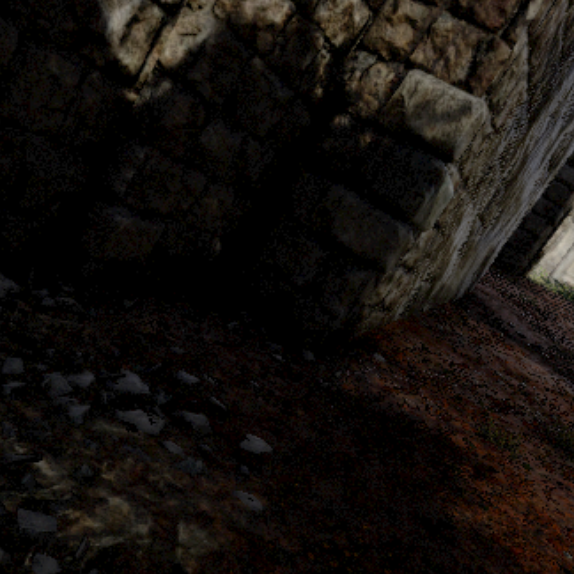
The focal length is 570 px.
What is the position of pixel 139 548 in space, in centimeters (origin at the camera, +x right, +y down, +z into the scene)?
(-46, 81, 162)

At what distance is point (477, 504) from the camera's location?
115 inches

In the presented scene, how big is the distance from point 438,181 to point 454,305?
178 inches

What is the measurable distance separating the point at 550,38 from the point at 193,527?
432 cm

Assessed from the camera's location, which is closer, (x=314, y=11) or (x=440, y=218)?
(x=314, y=11)

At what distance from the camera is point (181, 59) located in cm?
319

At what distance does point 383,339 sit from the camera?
17.1ft

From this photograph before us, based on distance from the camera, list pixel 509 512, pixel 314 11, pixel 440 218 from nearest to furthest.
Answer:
pixel 509 512, pixel 314 11, pixel 440 218

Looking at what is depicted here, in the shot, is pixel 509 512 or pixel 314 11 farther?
pixel 314 11

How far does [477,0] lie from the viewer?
4.02 m

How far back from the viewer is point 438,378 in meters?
4.94

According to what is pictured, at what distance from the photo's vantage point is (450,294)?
7959 mm

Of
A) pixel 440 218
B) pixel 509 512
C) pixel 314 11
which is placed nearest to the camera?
pixel 509 512

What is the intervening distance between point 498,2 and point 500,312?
5956 mm

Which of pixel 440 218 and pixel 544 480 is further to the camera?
pixel 440 218

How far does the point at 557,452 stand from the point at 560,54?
320 centimetres

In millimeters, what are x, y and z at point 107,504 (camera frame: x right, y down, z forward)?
(-595, 720, 1748)

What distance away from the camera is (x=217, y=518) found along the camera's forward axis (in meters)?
1.95

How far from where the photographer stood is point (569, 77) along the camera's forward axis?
230 inches

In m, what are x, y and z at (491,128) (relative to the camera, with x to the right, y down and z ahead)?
(1.54, -1.16, 4.67)

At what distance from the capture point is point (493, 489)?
3259mm

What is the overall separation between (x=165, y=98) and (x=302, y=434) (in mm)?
1954

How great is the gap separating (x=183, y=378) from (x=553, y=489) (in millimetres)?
2533
